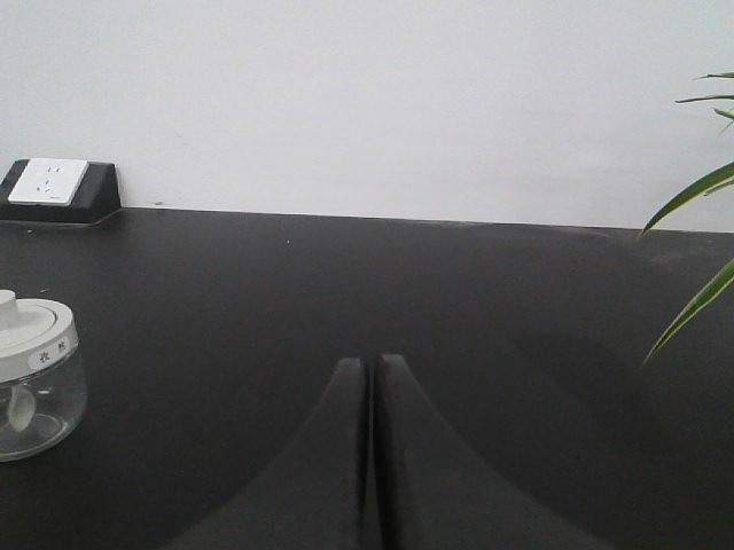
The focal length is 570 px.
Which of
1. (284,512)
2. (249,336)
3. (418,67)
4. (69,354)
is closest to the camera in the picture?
(284,512)

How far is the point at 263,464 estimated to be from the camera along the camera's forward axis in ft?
1.220

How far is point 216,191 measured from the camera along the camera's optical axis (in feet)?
2.886

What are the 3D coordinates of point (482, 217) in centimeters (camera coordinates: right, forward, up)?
(18.0, 87.9, 5.7)

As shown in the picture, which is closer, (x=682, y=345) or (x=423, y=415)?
(x=423, y=415)

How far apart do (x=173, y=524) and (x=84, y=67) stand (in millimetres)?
711

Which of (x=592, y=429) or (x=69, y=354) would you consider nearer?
(x=69, y=354)

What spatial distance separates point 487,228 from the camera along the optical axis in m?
0.848

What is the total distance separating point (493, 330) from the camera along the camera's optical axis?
1.837 ft

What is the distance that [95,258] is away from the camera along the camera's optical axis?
2.261 feet

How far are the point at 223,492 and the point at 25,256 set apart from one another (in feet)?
1.610

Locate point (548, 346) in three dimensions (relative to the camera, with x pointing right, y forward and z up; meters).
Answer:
(0.171, 0.534, -0.087)

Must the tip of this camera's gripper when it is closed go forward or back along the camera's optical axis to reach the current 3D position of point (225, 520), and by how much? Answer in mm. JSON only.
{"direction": "back", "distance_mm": 56}

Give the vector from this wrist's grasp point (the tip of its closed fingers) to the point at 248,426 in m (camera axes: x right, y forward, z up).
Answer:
(-0.084, 0.287, -0.094)

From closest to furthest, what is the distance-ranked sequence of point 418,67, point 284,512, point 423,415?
point 284,512 < point 423,415 < point 418,67

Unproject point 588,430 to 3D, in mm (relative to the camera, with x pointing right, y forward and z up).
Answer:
(164, 420, -130)

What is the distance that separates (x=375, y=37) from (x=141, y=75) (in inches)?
13.30

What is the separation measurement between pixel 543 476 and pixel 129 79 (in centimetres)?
75.1

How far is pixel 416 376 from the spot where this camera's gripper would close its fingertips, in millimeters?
366

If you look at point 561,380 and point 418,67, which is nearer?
point 561,380

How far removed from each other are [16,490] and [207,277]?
326 millimetres

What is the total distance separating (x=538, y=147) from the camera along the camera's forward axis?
0.838 m

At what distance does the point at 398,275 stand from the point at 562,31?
1.349ft

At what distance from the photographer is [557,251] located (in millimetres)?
770

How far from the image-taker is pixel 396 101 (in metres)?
0.816

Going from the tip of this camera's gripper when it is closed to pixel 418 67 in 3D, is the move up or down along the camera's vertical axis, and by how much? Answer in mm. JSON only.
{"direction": "up", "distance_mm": 292}

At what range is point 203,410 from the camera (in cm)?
42.2
